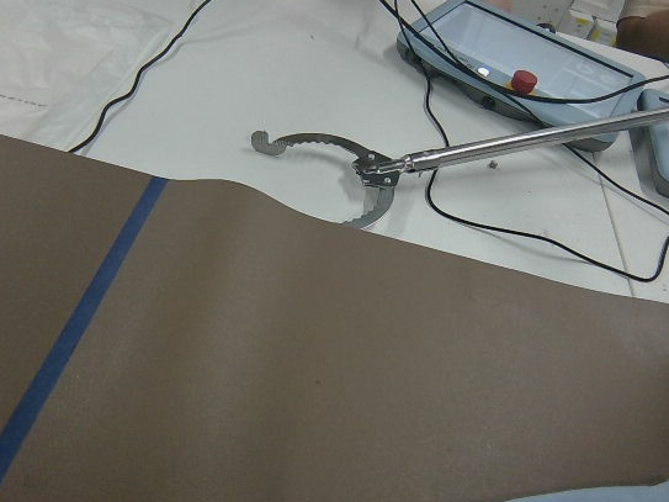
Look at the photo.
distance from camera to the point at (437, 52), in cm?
72.7

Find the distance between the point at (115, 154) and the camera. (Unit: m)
0.523

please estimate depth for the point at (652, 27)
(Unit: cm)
111.9

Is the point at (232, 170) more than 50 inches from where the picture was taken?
no

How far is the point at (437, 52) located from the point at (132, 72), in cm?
36.7

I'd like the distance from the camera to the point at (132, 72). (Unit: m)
0.615

